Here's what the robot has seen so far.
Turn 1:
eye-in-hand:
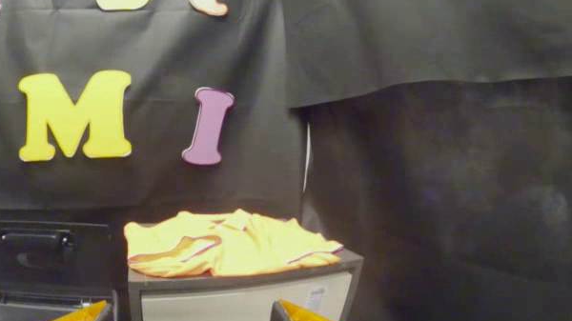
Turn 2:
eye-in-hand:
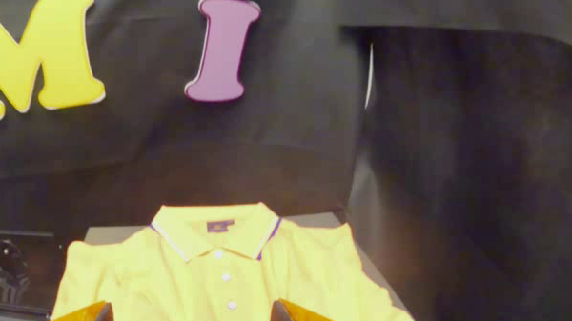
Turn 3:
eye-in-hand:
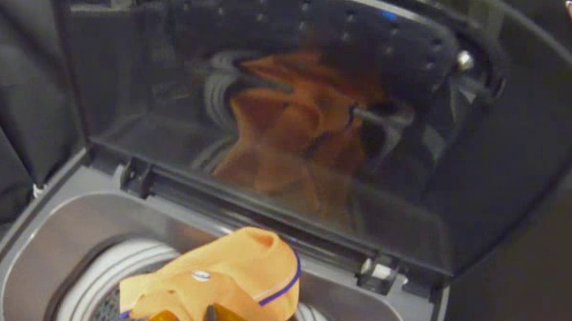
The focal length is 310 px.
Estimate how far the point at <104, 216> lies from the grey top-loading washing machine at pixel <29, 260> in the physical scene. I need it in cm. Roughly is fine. 8 cm
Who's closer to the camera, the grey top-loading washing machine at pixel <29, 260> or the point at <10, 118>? the grey top-loading washing machine at pixel <29, 260>
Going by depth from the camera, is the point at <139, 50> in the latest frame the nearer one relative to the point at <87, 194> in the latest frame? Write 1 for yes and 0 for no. 1
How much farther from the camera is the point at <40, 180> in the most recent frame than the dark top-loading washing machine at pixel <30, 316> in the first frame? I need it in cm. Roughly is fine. 41 cm
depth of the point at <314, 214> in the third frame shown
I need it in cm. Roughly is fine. 23 cm
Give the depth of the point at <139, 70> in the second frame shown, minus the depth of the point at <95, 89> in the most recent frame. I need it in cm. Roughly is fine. 36 cm
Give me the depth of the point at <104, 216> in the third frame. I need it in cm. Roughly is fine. 23 cm
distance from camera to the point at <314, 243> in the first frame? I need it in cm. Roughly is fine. 55 cm
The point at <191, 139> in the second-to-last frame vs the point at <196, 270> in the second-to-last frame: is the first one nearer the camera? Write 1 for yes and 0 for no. 0
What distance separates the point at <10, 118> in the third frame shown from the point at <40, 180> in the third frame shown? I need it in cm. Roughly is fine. 32 cm
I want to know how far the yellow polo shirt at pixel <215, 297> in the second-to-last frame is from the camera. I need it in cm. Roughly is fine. 28 cm
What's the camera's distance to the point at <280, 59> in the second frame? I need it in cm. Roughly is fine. 66 cm
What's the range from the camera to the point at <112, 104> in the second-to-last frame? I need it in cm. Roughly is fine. 58 cm
